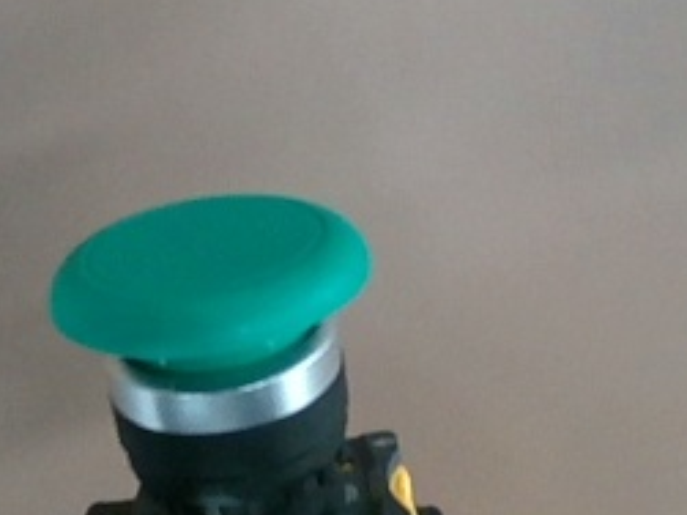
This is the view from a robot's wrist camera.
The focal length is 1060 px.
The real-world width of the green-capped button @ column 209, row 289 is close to 1.4 inches.
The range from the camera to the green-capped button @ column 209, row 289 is 5.0 inches.
